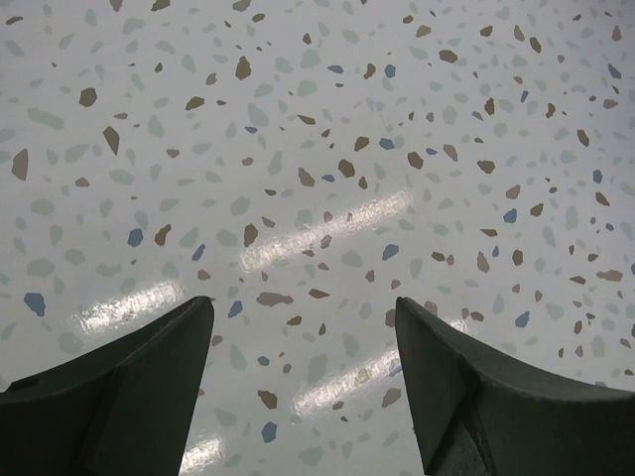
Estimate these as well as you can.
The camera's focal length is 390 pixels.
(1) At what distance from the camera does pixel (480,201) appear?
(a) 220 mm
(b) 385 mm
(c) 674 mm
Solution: (b) 385 mm
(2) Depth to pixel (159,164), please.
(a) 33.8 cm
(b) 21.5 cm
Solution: (a) 33.8 cm
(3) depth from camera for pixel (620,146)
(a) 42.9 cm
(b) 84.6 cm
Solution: (a) 42.9 cm
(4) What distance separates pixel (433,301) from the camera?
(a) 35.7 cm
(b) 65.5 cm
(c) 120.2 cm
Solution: (a) 35.7 cm
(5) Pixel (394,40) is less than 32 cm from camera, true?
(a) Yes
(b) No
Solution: (b) No
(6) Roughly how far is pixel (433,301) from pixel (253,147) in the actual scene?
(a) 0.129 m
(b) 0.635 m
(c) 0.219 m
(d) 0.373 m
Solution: (c) 0.219 m
